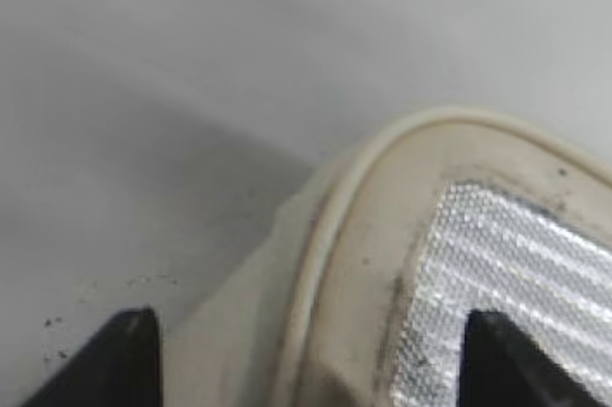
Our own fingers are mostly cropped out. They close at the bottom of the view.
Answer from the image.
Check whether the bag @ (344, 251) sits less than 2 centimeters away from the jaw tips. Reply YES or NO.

NO

